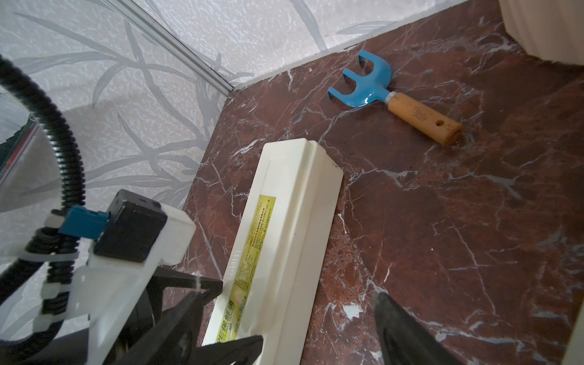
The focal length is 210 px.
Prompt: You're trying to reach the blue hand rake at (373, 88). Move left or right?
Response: right

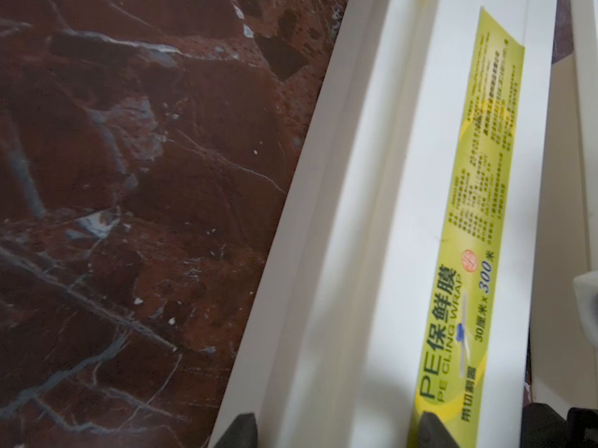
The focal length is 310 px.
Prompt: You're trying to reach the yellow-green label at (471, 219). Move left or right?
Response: right

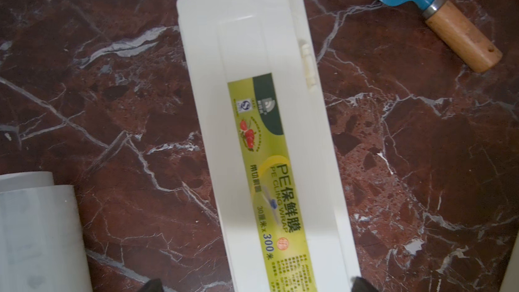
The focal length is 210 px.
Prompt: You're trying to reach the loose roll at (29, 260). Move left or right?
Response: left

